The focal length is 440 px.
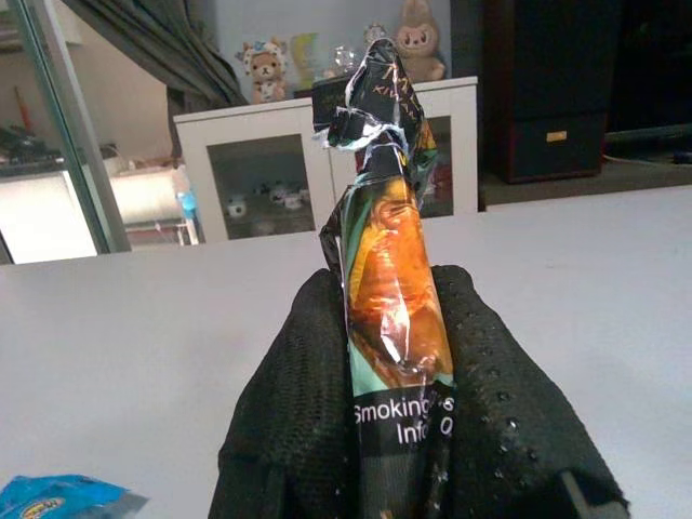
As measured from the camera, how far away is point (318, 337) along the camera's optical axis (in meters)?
0.07

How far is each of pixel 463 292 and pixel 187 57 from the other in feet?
4.11

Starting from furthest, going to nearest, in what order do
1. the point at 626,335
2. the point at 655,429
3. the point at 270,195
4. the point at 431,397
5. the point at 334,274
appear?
the point at 270,195, the point at 626,335, the point at 655,429, the point at 334,274, the point at 431,397

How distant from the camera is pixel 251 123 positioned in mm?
954

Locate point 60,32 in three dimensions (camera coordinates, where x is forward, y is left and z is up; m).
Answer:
(1.169, 0.772, 0.614)

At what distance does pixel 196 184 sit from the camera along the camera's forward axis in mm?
1001

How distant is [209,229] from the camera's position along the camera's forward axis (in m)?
1.04

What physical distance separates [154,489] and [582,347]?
0.30 metres

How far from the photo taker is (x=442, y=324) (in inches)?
2.72

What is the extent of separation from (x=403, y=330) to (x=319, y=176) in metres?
0.97

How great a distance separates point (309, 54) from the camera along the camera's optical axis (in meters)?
1.11

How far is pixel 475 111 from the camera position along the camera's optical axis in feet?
3.09

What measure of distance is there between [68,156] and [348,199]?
4.849 ft

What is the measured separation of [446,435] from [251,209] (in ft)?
3.44

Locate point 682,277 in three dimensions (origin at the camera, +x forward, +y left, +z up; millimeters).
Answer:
(387, -301, -15)

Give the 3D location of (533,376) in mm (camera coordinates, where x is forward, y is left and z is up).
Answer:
(61, -26, -16)

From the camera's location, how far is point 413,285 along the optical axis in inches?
2.78

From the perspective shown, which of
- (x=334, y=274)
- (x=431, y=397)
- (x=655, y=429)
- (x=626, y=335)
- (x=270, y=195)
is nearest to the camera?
(x=431, y=397)

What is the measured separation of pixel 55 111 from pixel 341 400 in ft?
4.91

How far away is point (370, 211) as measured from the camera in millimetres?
77

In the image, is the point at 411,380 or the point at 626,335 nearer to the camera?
the point at 411,380

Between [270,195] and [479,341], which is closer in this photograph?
[479,341]

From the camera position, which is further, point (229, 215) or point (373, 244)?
point (229, 215)
